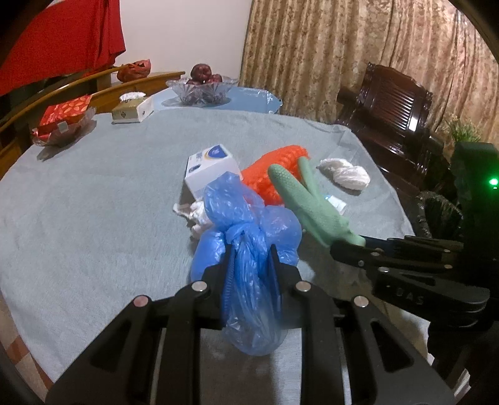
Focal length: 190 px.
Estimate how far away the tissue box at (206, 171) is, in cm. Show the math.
True size ≈ 5.6 cm
Edges: (185, 183), (233, 157)
Size in the image = sqrt((233 - 185)^2 + (183 - 157)^2) = 55 px
Depth = focal length * true size / size in the image = 190 * 5.6 / 55 = 19.3 cm
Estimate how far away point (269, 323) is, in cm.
9.1
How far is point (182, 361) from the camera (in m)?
0.04
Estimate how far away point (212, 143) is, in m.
0.36
